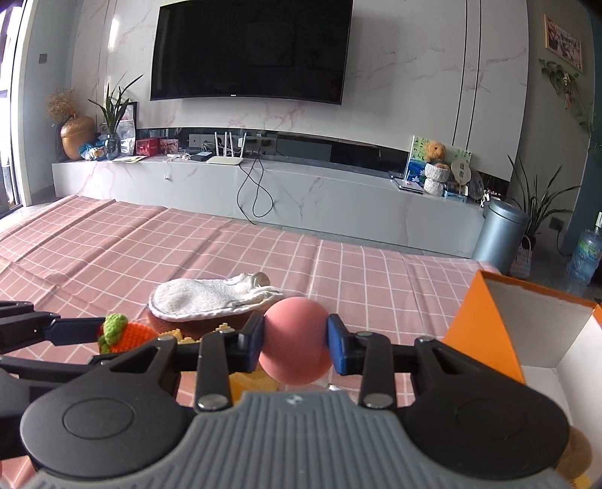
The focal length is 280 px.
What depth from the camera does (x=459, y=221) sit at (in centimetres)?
132.9

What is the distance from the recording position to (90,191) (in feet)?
5.286

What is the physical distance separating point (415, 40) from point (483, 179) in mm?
923

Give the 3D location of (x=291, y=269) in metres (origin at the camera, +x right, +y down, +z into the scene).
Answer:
(-0.006, 0.025, 0.412)

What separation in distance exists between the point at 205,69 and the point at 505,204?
5.848 ft

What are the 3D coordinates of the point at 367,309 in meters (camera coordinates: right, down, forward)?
(0.090, 0.071, 0.342)

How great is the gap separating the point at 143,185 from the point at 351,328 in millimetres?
1653

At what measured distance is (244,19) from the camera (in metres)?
1.128

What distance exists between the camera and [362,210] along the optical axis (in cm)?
140.0

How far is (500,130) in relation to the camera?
4.088 feet

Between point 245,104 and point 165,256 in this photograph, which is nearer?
point 165,256

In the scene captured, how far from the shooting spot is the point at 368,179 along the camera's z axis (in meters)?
1.446

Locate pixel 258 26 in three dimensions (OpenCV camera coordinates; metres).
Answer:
(-0.200, -1.215, 1.147)

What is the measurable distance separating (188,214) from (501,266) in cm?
143.8

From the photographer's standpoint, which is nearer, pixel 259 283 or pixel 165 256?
pixel 259 283

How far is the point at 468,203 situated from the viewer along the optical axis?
131.2 centimetres

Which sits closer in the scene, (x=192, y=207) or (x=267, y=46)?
(x=267, y=46)

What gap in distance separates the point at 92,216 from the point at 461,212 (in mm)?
1567

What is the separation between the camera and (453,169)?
1.347 m

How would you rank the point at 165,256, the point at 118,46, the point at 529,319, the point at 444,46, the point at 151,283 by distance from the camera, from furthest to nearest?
the point at 118,46
the point at 444,46
the point at 165,256
the point at 151,283
the point at 529,319

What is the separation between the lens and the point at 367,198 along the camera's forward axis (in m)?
1.369

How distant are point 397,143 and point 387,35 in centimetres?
64.8

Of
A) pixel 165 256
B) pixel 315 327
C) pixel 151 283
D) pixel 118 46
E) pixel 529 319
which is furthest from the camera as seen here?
pixel 118 46
